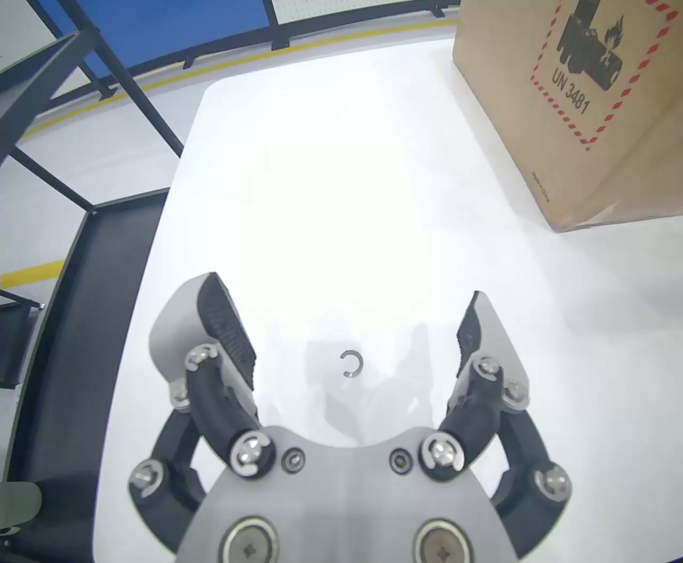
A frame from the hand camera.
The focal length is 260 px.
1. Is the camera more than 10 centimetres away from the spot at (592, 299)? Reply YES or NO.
YES
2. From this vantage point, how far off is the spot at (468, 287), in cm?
The spot at (468, 287) sits 21.2 centimetres from the camera.
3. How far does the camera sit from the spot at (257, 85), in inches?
From the lens, the spot at (257, 85) is about 14.6 inches away.
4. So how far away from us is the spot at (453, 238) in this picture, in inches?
The estimated depth of the spot at (453, 238) from the camera is 9.1 inches.
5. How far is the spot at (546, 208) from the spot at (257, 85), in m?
The spot at (546, 208) and the spot at (257, 85) are 0.417 metres apart.
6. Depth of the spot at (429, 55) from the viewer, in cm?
From the lens, the spot at (429, 55) is about 35.1 centimetres away.
